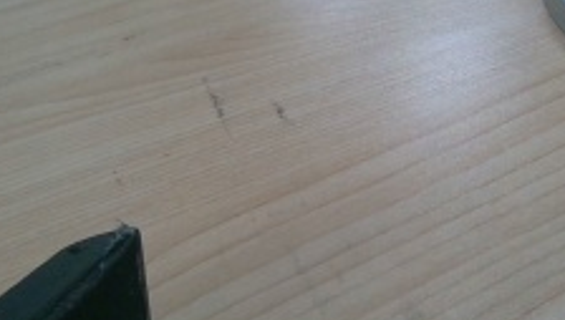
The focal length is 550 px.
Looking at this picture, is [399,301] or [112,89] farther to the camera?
[112,89]

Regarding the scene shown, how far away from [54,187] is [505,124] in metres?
0.162

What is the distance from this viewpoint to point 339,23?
256 mm

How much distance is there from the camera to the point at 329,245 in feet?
0.538

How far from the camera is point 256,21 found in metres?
0.269

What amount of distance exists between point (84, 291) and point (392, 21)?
0.208 meters

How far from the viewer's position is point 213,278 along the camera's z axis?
0.533 feet

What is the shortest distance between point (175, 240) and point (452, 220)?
0.087 metres

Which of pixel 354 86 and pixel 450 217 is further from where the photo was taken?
pixel 354 86

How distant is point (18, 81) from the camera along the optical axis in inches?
10.30

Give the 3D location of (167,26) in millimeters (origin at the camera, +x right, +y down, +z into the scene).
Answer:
(-54, -63, 278)

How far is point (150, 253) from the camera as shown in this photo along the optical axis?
0.174 metres

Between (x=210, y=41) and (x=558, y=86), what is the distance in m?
0.151

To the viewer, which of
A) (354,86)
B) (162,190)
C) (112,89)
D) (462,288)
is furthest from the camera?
(112,89)

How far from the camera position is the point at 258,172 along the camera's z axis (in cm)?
19.3

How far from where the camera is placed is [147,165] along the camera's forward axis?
205 mm

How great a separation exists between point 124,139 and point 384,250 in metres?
0.113

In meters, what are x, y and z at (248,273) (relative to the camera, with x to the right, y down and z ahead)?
(-0.010, 0.034, 0.161)

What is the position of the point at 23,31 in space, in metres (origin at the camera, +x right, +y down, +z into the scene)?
(-0.128, -0.063, 0.296)

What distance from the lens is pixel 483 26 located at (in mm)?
237

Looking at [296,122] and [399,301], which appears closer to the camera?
[399,301]

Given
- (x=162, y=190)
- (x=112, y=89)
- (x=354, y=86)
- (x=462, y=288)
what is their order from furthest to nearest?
(x=112, y=89) → (x=354, y=86) → (x=162, y=190) → (x=462, y=288)

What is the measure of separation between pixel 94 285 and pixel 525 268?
0.117m
